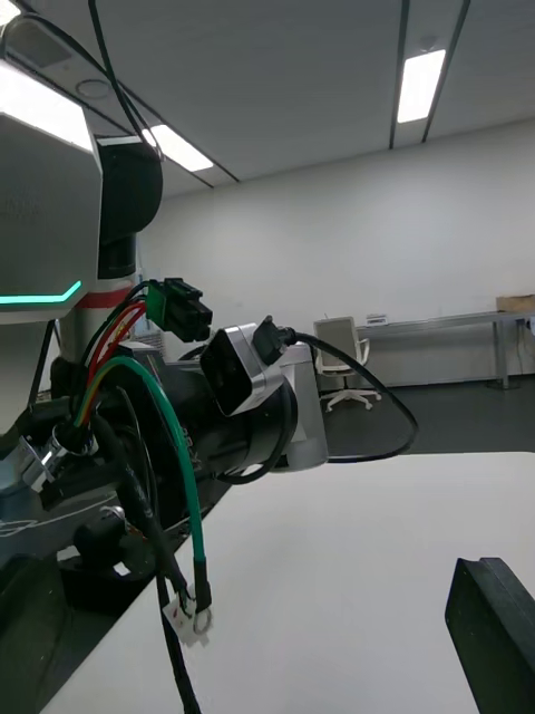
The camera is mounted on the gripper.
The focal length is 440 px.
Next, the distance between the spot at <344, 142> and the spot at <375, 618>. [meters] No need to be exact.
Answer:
4.54
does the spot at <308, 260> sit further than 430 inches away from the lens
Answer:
No
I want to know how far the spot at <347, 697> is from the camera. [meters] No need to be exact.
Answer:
0.45
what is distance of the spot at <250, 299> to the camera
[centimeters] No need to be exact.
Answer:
503
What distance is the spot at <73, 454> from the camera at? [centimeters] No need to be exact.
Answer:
23
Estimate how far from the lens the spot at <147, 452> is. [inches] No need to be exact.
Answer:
10
